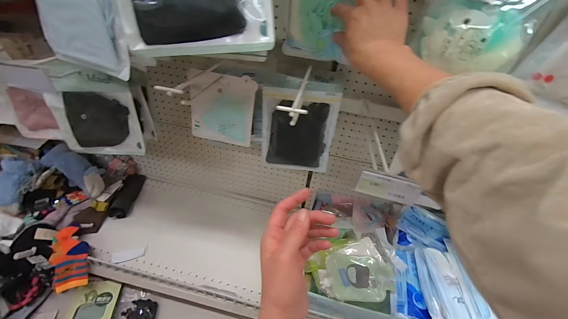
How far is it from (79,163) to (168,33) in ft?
2.769

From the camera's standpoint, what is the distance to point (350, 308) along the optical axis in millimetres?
640

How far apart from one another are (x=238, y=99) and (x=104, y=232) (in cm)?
65.5

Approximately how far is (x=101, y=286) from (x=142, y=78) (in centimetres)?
66.2

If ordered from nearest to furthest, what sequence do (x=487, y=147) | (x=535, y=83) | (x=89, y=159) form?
(x=487, y=147)
(x=535, y=83)
(x=89, y=159)

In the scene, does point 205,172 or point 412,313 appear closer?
point 412,313

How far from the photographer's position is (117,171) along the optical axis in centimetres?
100.2

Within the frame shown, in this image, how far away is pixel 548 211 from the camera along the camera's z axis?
0.140 m

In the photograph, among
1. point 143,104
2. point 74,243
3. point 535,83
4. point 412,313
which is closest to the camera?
point 535,83

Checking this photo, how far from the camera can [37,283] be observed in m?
0.699

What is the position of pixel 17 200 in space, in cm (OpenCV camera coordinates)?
(-83.7, 12.7, 78.7)

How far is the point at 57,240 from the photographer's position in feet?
2.444

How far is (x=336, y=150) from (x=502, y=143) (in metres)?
0.654

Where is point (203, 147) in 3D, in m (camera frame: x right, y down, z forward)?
(-0.300, -0.043, 0.929)

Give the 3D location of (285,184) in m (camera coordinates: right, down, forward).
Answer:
(0.006, 0.097, 0.965)

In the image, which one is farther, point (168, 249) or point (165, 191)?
point (165, 191)

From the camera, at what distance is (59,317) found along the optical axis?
724 millimetres

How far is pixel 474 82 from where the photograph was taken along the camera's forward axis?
0.208 metres

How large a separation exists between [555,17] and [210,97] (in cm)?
58.0

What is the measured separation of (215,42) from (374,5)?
21.6cm

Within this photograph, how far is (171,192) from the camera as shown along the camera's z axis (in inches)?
39.41

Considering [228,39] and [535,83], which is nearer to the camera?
[228,39]

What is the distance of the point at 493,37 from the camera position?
0.300m
